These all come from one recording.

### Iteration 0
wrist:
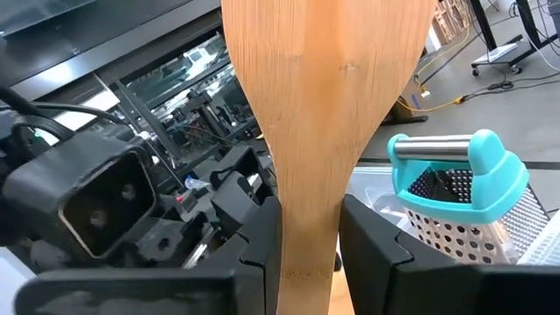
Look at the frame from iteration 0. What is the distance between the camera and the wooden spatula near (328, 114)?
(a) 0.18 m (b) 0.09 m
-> b
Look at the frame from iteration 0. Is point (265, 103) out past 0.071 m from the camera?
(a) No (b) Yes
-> b

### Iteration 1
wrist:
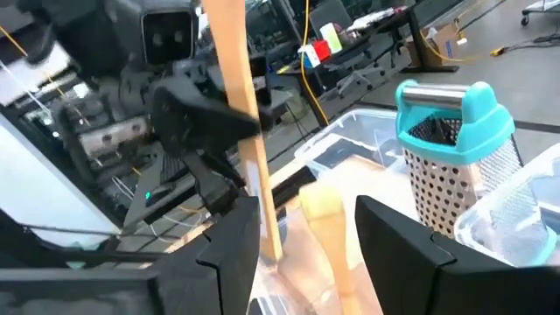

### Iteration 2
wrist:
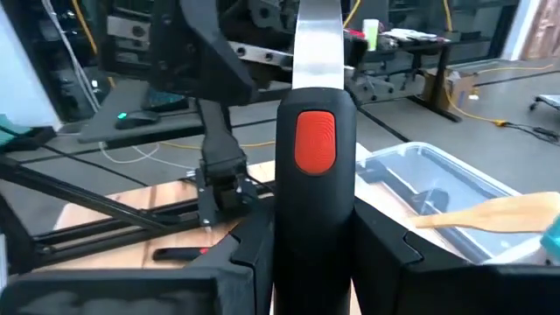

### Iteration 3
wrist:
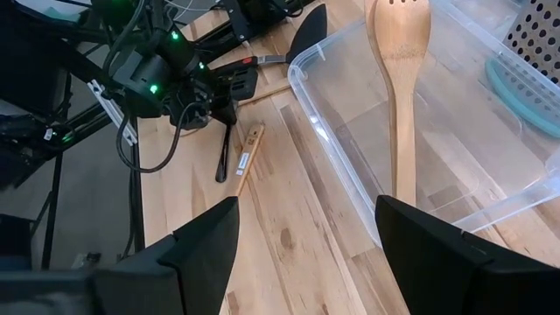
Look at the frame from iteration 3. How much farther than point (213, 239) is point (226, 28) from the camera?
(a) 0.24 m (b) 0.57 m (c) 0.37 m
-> b

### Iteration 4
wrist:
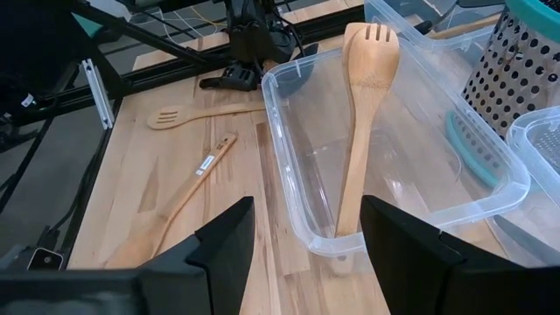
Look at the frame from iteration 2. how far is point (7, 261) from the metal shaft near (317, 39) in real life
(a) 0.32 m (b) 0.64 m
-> b

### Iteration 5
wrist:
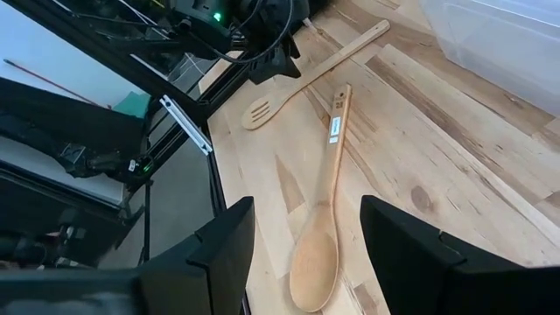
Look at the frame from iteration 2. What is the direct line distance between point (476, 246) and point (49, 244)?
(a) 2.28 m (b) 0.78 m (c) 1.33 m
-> b
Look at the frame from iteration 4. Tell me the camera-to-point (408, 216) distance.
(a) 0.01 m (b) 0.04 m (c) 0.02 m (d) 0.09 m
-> d
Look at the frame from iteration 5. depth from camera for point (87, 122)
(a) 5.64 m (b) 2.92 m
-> b
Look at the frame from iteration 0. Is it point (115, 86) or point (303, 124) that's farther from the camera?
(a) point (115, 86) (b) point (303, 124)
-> a
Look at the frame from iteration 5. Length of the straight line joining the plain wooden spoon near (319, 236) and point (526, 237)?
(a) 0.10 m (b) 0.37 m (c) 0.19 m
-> c
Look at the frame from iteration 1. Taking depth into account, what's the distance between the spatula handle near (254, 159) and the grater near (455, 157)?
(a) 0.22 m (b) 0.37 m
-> a
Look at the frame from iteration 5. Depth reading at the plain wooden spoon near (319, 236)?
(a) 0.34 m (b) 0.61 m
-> a
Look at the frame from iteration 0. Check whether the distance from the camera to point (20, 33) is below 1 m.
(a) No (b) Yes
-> a
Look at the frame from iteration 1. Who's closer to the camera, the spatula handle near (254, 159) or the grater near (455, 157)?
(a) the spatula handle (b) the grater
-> a
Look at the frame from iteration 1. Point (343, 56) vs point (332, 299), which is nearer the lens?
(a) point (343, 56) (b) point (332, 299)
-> b
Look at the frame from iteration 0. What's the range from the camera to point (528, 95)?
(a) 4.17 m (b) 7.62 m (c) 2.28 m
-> c
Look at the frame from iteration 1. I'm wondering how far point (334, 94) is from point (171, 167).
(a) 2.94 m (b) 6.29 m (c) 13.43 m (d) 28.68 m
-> a
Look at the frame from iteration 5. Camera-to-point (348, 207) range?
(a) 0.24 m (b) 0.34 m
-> b
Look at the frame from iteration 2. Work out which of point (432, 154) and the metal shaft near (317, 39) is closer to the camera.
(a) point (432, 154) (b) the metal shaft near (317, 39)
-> b
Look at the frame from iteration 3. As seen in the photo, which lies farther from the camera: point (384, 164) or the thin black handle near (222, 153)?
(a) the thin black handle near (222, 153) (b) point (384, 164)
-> a
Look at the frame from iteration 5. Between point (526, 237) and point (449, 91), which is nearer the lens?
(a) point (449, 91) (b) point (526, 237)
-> b
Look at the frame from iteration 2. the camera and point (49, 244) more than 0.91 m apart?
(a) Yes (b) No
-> b
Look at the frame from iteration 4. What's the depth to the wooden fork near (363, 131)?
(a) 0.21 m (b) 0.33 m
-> b
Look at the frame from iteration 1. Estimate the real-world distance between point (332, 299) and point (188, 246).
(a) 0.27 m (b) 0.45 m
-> b
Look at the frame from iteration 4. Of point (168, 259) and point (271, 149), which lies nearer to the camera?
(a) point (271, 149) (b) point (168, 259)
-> b
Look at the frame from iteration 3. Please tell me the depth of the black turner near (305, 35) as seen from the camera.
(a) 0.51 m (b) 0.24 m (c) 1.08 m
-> a
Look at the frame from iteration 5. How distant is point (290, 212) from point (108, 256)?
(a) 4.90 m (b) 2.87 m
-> b
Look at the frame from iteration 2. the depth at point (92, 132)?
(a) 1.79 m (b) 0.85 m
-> b
